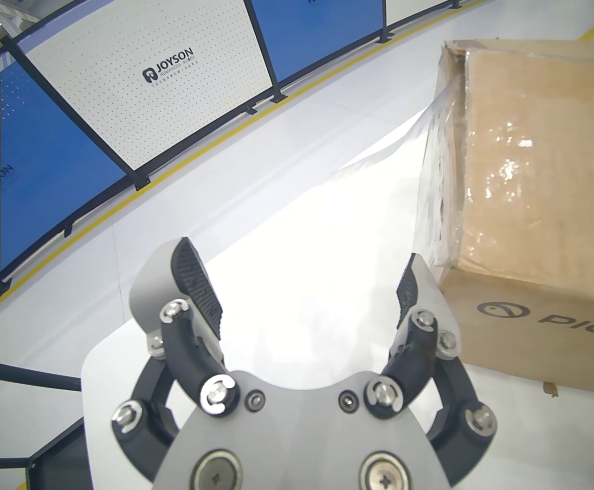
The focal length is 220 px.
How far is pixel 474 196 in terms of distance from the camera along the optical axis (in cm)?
9.1

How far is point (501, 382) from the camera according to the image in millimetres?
175

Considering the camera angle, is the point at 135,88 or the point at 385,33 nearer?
the point at 135,88

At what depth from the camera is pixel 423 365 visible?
6.8cm

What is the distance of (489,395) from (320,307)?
16.8 centimetres

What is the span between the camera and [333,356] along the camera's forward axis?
0.732 feet

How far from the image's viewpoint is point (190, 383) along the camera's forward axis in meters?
0.065

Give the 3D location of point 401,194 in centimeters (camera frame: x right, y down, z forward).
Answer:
(13.7, -7.2, 31.1)

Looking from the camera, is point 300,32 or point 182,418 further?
point 300,32

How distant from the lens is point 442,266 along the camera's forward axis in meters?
0.093

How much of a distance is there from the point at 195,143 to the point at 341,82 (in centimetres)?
145.5

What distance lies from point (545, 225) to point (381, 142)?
350 millimetres

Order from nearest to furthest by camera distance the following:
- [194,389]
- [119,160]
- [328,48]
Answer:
1. [194,389]
2. [119,160]
3. [328,48]

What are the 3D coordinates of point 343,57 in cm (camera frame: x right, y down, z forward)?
(41.4, -198.8, 226.2)

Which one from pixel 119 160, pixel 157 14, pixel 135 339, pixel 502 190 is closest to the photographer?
pixel 502 190

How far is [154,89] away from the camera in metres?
1.569

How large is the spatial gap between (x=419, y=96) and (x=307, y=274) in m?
1.950

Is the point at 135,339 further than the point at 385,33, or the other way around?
the point at 385,33

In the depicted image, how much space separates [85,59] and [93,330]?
167.6 cm

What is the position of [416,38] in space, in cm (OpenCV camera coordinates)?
(117.8, -218.4, 218.5)

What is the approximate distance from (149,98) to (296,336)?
213.8cm

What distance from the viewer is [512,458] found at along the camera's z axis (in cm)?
14.5

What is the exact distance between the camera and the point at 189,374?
0.067m
